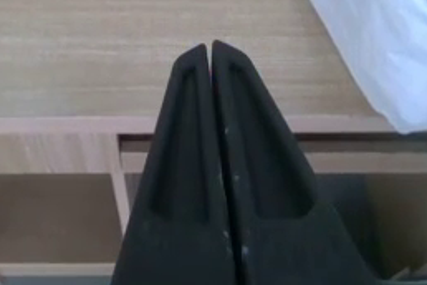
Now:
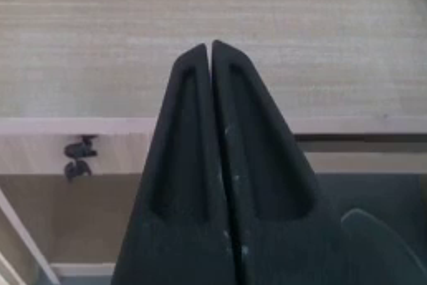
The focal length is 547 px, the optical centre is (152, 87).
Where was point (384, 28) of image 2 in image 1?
[262, 27]
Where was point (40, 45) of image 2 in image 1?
out of view
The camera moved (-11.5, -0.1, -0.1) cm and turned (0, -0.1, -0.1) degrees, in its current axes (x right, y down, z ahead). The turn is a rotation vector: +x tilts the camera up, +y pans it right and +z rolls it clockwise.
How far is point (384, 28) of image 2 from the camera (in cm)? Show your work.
Match in image 1: (262, 27)
Lens distortion: small
Without the rotation = (262, 27) rotated by (0, 0.1, 0.1) degrees = (263, 27)
Parallax in x = 263 − 384 = -121 px
Pixels from centre = 263 − 152 = 111 px
Depth = (focal length × move right − pixels from centre × move ahead) / parallax = (547 × (-11.5) − 111 × (-0.1)) / (-121) = (-6290.5 − (-11.1)) / (-121) = -6279.4 / (-121) = 51.9 cm
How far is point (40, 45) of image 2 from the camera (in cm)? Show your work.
Match in image 1: out of view, so can't triangulate
Depth ≈ 49.8 cm
